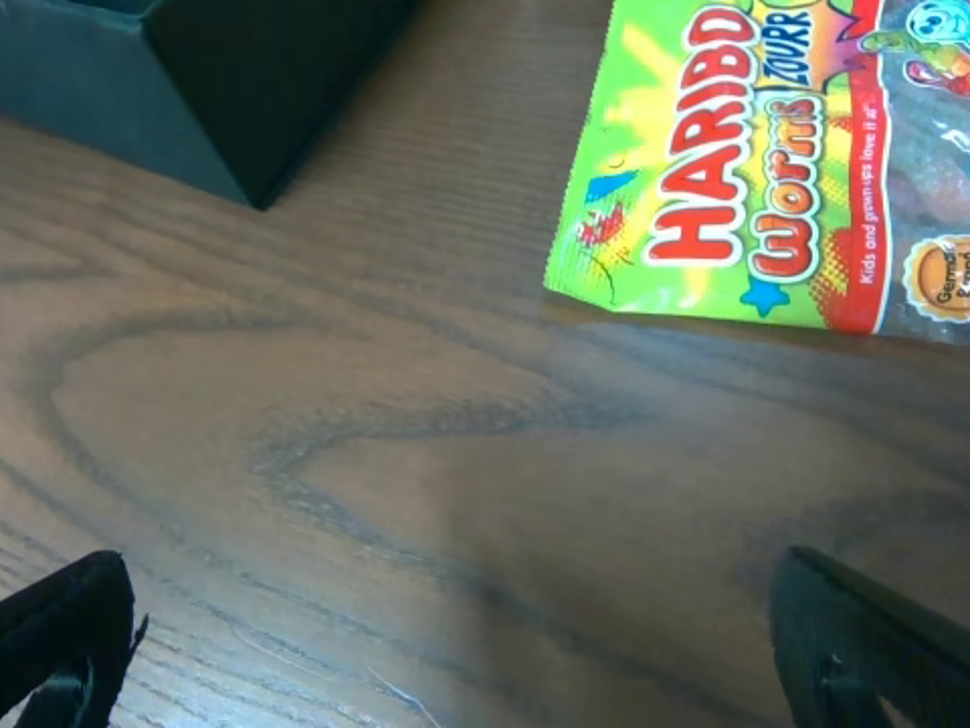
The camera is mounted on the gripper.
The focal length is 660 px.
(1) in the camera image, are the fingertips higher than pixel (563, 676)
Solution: yes
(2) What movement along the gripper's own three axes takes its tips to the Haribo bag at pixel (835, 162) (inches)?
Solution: right by 4.4, up by 1.8 and forward by 4.8
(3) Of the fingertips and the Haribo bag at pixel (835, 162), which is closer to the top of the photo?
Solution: the Haribo bag at pixel (835, 162)
